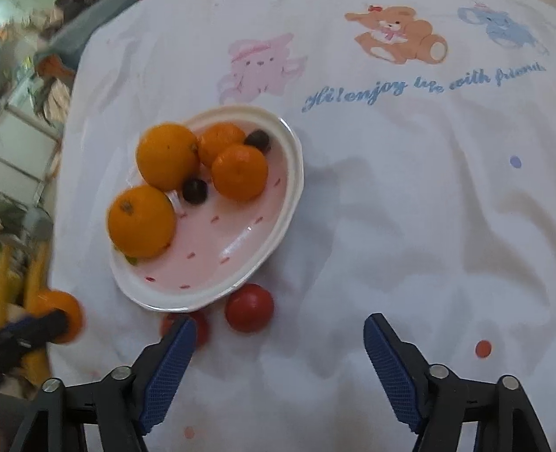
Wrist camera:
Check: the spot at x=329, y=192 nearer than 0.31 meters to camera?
Yes
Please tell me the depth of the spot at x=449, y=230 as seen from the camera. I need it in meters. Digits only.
0.146
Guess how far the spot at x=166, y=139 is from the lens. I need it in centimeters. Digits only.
21.0
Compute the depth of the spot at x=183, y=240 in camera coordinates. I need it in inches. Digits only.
8.9
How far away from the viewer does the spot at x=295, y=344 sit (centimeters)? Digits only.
15.6
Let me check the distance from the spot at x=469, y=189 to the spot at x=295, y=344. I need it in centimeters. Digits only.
15.4
